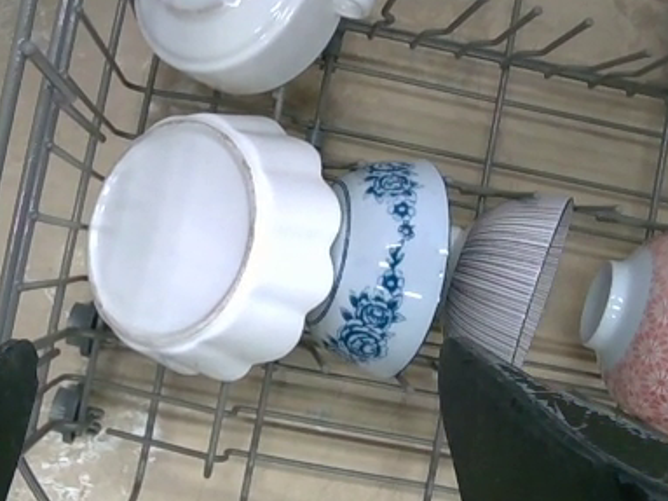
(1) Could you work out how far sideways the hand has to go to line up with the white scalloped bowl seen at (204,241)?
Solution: Maybe 2.3 cm to the left.
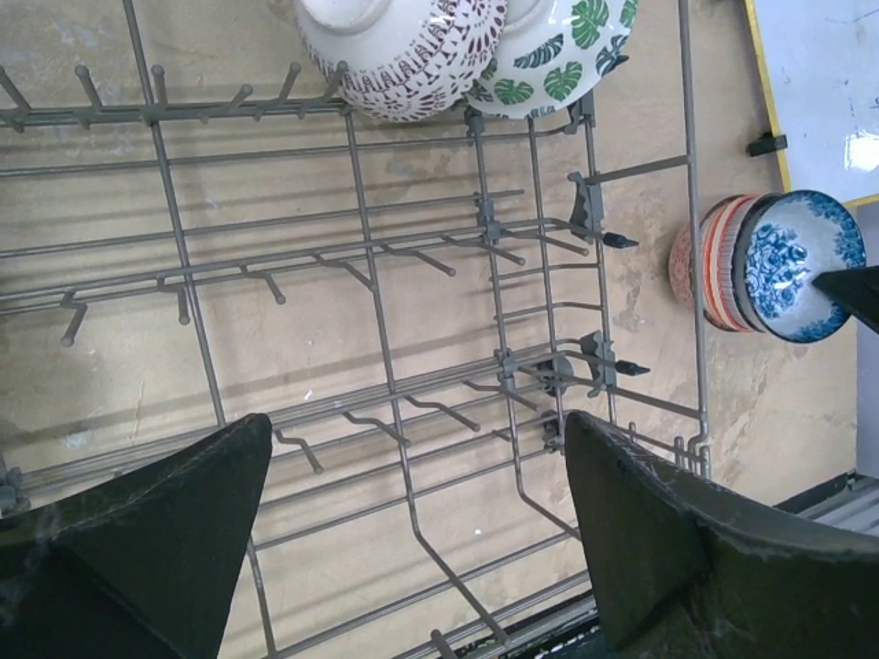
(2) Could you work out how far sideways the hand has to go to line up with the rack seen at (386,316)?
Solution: Maybe 3.4 cm to the left.
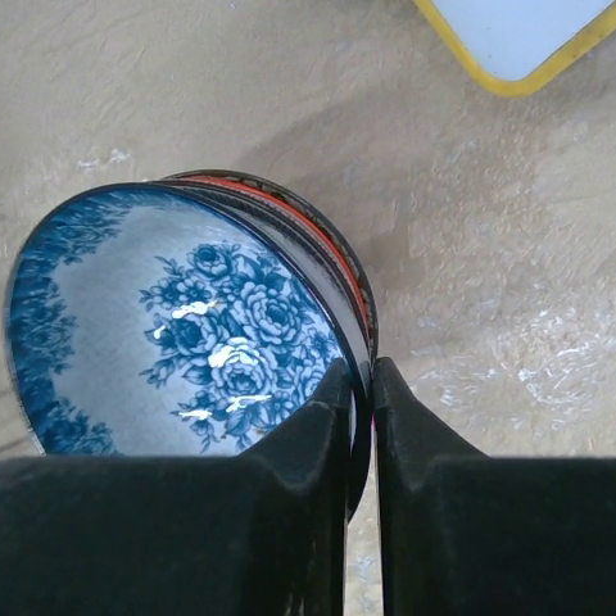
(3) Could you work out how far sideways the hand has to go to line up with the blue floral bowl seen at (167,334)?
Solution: Maybe 6.7 cm to the left.
